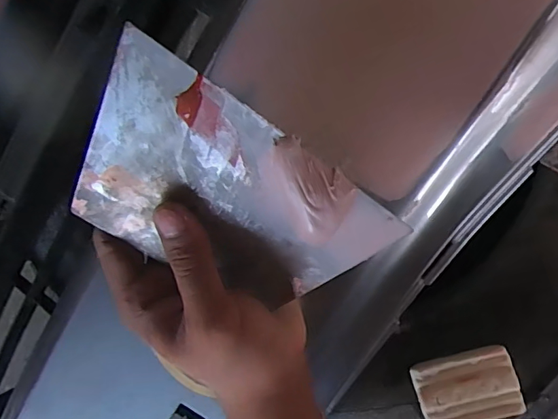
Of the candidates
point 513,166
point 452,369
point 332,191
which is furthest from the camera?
point 452,369

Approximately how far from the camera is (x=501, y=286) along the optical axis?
0.388 metres

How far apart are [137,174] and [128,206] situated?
0.019m

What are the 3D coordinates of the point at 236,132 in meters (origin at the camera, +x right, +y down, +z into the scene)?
(-0.018, -0.033, 0.206)

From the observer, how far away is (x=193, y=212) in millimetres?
227

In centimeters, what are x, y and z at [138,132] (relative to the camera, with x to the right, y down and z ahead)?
(-6.1, -3.3, 21.0)

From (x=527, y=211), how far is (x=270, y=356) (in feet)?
0.840

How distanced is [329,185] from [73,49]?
222 millimetres

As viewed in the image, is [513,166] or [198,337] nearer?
[198,337]

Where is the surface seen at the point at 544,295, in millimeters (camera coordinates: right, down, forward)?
(204, 66, 374)

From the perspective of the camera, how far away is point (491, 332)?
385 mm

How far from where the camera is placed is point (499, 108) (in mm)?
301

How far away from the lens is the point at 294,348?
0.869ft

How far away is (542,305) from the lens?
0.374 m

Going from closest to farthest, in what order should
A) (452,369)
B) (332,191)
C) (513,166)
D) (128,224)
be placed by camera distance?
(332,191), (128,224), (513,166), (452,369)

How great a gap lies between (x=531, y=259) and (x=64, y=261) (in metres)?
0.371

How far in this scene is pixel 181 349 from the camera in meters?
0.236

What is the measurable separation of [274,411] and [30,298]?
249 millimetres

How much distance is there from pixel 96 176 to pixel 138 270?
0.178ft

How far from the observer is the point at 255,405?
242 millimetres

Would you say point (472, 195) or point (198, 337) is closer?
point (198, 337)

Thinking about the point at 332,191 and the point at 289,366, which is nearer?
the point at 332,191

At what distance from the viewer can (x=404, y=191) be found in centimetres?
30.3
